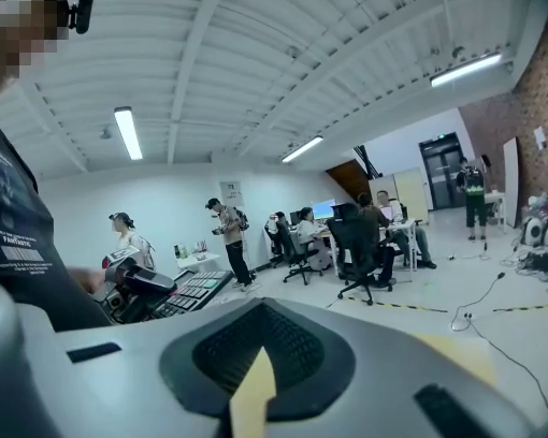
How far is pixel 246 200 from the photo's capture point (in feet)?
12.10

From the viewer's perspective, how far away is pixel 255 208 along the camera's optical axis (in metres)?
3.79

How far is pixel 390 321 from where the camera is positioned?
3.861 feet

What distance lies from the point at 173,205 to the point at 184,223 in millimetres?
420

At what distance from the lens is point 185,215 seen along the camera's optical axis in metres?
2.94

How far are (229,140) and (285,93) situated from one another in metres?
1.50

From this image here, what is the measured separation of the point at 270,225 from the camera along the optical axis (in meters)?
2.67

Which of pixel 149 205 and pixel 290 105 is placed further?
pixel 149 205

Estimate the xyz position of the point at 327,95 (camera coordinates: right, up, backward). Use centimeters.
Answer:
(87.6, 197.9, -222.0)

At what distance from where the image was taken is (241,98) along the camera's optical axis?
6.510ft

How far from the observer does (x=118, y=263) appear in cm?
21.5

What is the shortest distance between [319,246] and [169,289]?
2.74 meters

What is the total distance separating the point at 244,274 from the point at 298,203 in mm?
2726

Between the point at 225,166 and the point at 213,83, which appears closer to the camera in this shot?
the point at 213,83

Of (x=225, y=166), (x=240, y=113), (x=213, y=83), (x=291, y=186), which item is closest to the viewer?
(x=213, y=83)

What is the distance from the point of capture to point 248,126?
2.75 m

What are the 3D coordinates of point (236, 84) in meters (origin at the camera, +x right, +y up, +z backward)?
(-0.439, 1.717, -1.703)

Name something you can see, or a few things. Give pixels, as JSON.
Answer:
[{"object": "calculator", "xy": [183, 292]}]
